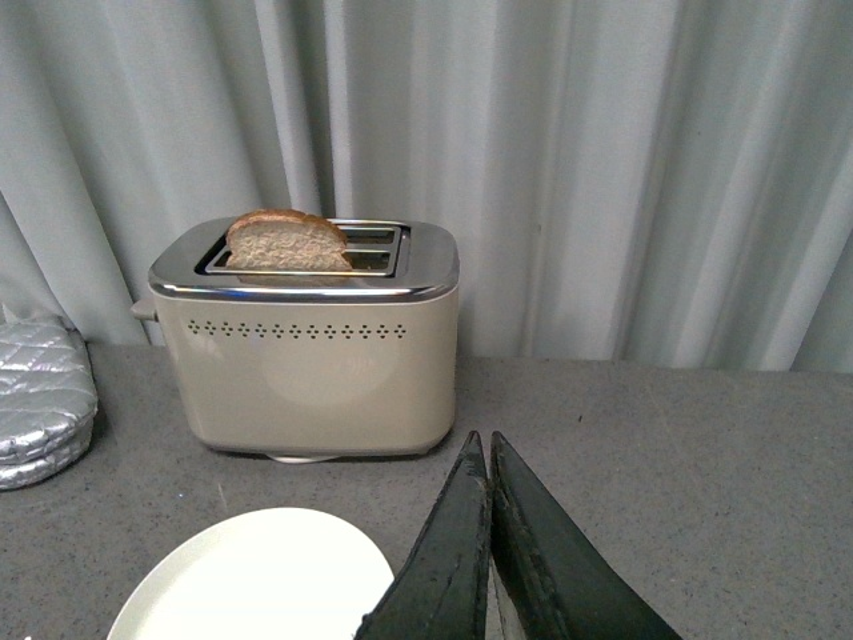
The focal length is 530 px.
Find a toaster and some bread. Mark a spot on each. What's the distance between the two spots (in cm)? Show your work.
Toaster: at (300, 366), depth ≈ 42.3 cm
Bread: at (268, 239), depth ≈ 40.3 cm
Gap across the image ≈ 10.0 cm
Depth gap = 42.3 - 40.3 = 2.0 cm
Distance = √(gap across the image² + depth gap²) = √(10.0² + 2.0²) = 10.2 cm
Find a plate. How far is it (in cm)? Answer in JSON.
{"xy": [280, 574], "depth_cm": 38.7}
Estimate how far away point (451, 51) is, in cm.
51.4
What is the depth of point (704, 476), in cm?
47.6
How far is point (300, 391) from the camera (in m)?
0.437
